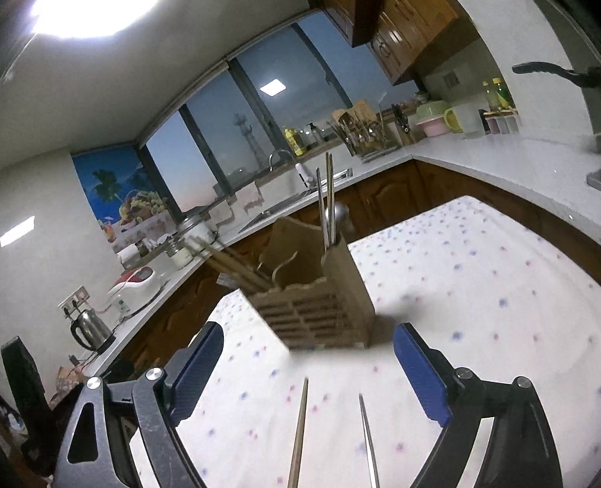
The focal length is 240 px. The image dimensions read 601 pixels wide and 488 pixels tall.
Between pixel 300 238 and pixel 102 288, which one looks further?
pixel 102 288

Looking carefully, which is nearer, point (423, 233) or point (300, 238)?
point (300, 238)

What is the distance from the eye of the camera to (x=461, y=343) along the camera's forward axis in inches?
7.86

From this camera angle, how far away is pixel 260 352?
0.384 m

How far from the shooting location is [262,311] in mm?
328

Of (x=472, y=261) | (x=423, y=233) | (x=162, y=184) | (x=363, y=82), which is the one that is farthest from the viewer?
(x=162, y=184)

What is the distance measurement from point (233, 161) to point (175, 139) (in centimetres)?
73.8

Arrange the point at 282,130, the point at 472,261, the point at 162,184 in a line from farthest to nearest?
1. the point at 162,184
2. the point at 282,130
3. the point at 472,261

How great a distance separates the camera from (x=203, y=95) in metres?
1.833

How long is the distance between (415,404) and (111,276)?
1.843 meters

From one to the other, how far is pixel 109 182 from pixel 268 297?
224.5 centimetres

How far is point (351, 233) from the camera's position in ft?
4.346

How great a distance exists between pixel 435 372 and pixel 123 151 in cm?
278.6

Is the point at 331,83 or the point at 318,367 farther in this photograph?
the point at 331,83

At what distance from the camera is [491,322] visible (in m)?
0.194

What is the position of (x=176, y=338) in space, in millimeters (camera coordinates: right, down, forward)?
(-663, 491, 1082)

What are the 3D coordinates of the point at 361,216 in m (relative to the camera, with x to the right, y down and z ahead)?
(0.333, -0.155, 1.279)

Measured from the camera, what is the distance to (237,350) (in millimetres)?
420

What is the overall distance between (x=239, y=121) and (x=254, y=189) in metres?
0.674

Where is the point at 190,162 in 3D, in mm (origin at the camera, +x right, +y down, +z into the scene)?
(-1085, -817, 2107)

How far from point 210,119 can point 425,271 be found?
2.253 metres

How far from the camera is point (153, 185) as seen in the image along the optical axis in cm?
214.7

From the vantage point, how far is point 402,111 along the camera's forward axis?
141.0 centimetres
